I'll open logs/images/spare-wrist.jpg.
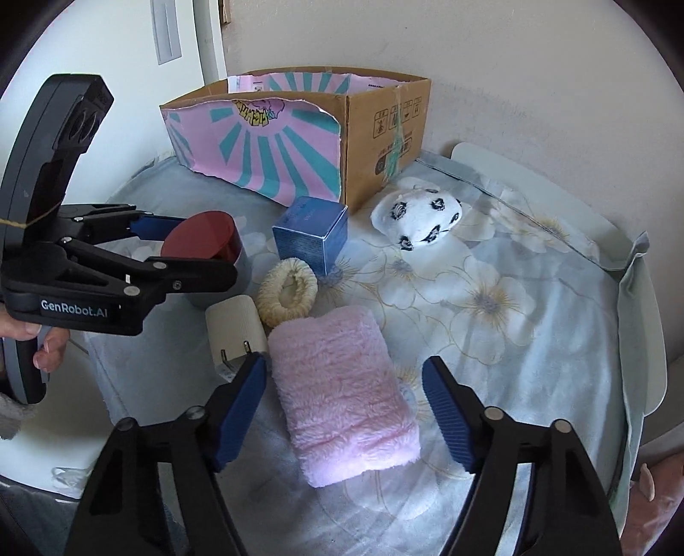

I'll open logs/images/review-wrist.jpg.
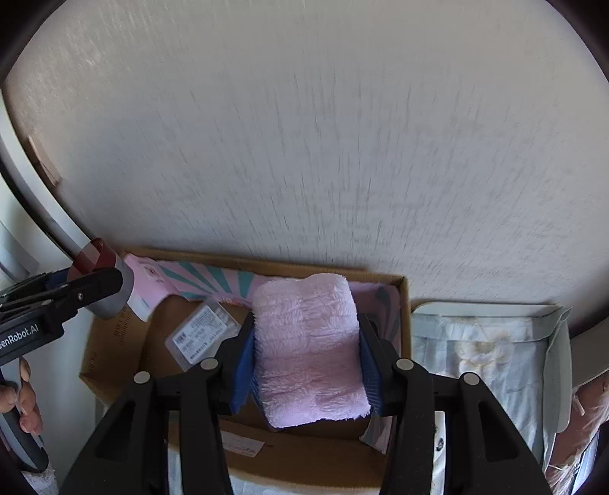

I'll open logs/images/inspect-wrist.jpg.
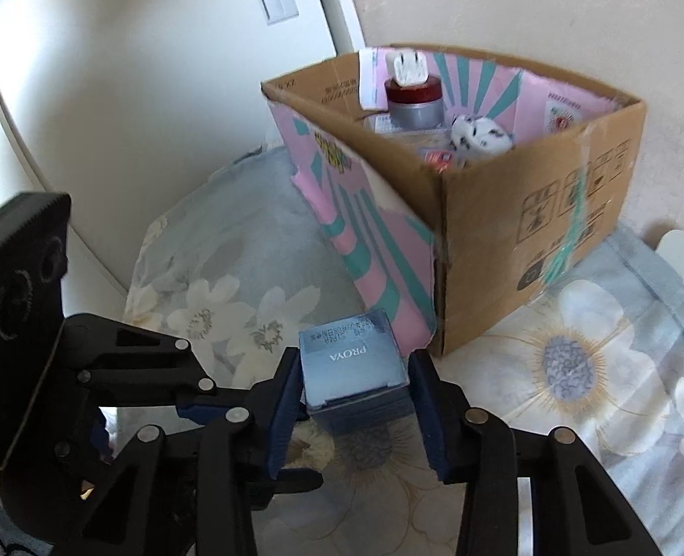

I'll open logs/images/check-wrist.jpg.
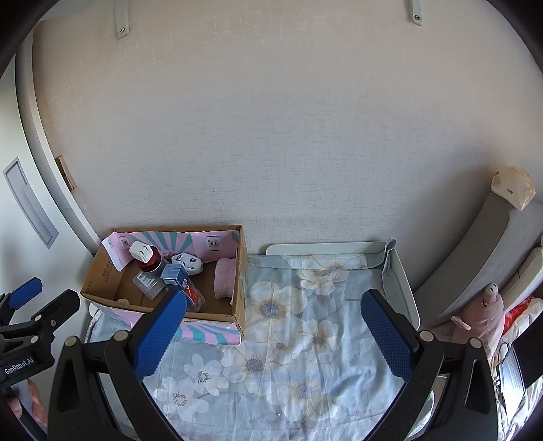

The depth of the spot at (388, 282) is 36.5 cm.
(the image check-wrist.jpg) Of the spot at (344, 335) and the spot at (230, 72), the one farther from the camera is the spot at (344, 335).
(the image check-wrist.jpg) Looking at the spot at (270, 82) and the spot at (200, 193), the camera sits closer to the spot at (270, 82).
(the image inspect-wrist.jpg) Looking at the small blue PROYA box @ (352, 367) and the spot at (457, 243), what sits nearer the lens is the spot at (457, 243).
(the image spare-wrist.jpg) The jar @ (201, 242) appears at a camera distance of 13.6 cm.
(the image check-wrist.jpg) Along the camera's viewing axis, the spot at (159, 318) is 7.4 cm out.
